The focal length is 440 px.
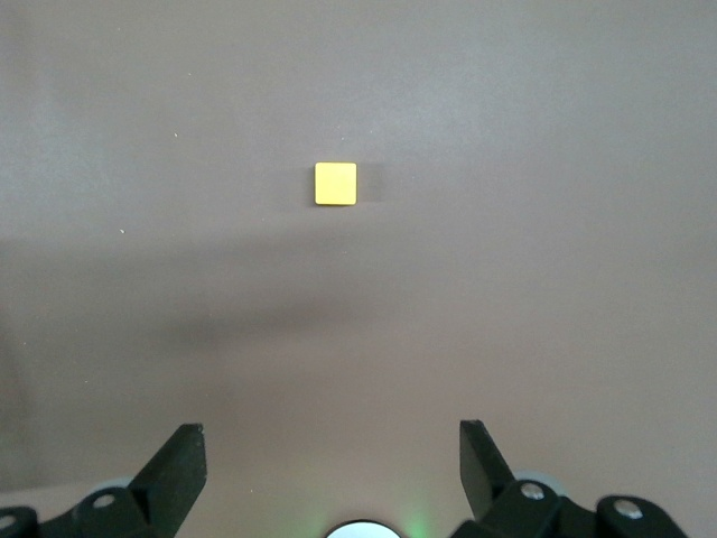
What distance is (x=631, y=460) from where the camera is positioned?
2.201 ft

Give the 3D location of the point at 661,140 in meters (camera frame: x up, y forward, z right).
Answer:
(0.171, 0.563, 0.394)

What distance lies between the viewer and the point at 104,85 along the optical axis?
545 mm

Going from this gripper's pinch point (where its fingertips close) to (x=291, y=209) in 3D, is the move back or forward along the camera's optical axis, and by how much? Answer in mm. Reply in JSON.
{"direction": "forward", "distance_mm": 420}

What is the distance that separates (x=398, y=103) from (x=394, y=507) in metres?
0.60

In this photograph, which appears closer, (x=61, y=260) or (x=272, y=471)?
(x=61, y=260)

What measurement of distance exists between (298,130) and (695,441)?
75.2 centimetres

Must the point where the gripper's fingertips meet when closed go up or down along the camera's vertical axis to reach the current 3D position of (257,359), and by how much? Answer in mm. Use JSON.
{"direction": "down", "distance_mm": 69}

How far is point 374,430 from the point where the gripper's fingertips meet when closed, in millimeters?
527

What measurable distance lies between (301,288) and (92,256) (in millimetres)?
291

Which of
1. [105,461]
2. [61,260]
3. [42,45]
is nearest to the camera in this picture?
[42,45]

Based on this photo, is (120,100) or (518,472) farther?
(518,472)

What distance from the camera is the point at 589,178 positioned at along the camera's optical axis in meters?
0.57

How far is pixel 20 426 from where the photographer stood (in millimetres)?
643

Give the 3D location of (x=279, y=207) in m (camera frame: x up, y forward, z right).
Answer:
(0.084, 0.583, -0.110)

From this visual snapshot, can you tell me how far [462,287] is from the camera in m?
0.61

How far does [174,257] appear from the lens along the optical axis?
59.5 cm

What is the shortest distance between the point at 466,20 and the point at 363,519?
0.74 m

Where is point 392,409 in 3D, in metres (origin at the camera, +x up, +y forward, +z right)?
(-0.208, 0.649, 0.047)

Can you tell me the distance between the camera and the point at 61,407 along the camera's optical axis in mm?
639

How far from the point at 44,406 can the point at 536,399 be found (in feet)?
2.40

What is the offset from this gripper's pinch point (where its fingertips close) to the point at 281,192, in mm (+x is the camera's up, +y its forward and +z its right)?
(164, 415, -95)

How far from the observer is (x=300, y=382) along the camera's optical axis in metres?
0.64

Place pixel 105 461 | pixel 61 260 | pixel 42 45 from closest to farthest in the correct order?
pixel 42 45 → pixel 61 260 → pixel 105 461

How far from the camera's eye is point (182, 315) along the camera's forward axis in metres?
0.61

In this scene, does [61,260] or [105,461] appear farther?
[105,461]

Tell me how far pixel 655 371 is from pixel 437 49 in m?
0.56
